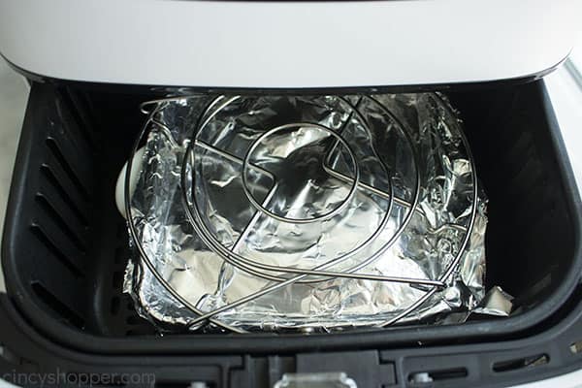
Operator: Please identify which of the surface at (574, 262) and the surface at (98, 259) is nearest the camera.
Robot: surface at (574, 262)
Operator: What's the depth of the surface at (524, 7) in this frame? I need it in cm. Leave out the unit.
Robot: 37.7
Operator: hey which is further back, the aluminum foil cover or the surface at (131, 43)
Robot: aluminum foil cover
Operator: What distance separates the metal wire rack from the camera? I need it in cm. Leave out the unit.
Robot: 47.6
